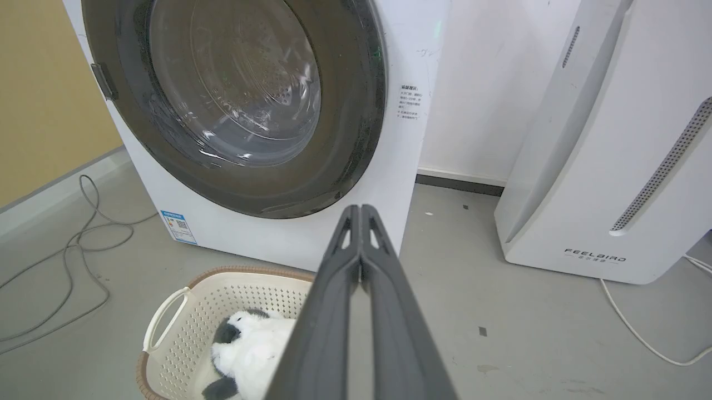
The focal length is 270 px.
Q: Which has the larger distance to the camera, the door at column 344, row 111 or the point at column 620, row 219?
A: the point at column 620, row 219
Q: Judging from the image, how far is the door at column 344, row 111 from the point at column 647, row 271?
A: 83.6cm
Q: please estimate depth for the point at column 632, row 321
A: 61.9cm
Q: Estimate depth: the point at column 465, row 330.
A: 60.9cm
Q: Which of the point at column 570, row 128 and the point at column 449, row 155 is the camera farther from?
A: the point at column 449, row 155
